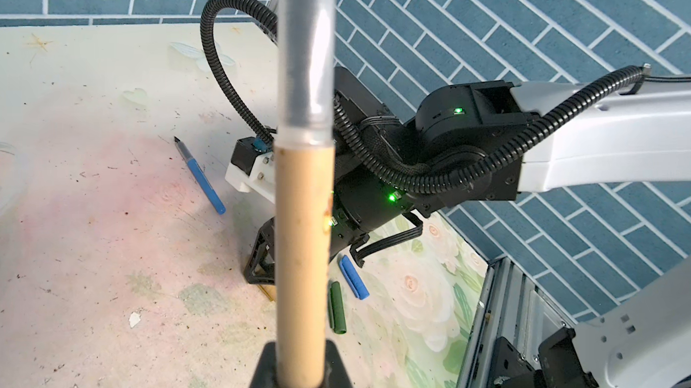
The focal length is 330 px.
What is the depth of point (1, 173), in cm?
32.9
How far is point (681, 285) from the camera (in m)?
0.28
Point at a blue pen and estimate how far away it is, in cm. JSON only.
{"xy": [181, 147], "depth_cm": 45.0}
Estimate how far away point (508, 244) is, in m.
0.68
